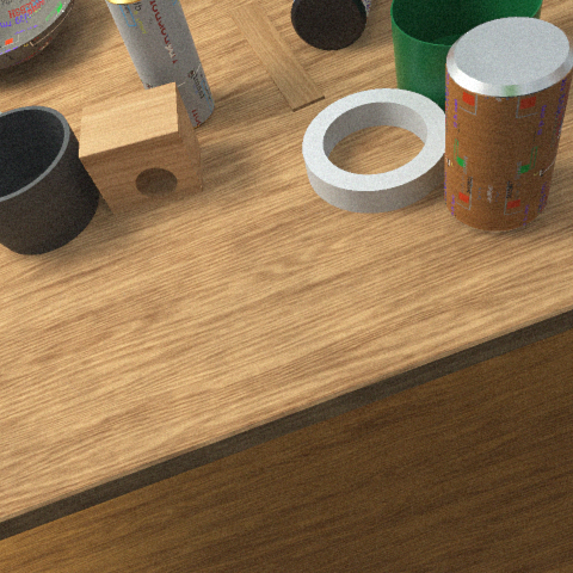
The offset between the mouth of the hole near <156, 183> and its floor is 0.020 m.
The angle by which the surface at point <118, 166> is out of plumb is 0 deg.
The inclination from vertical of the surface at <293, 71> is 90 deg.
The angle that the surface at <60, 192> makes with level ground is 88 deg.
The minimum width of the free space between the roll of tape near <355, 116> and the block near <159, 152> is 0.085 m.
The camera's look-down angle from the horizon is 54 deg.
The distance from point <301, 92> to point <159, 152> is 0.151 m.
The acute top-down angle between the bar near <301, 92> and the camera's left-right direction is 69 deg.
